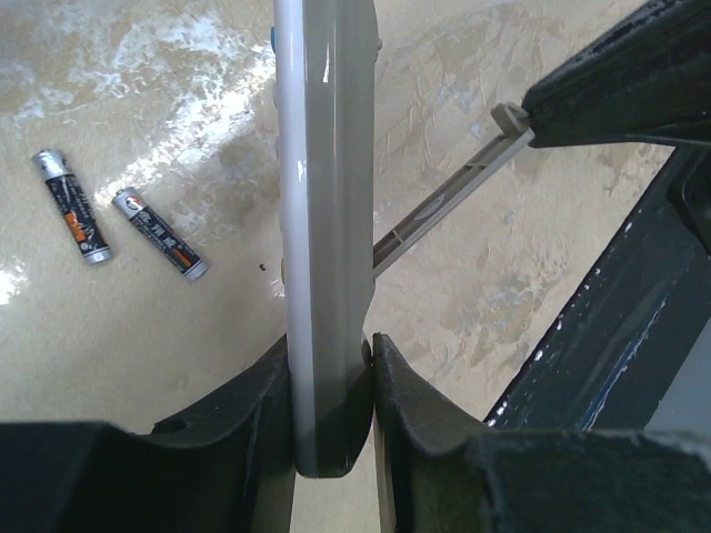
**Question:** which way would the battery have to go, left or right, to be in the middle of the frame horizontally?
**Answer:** Right

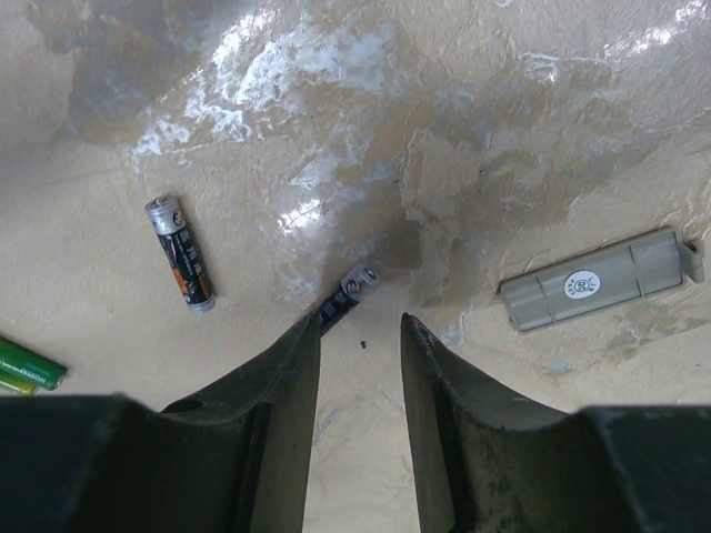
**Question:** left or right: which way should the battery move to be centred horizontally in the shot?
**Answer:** Right

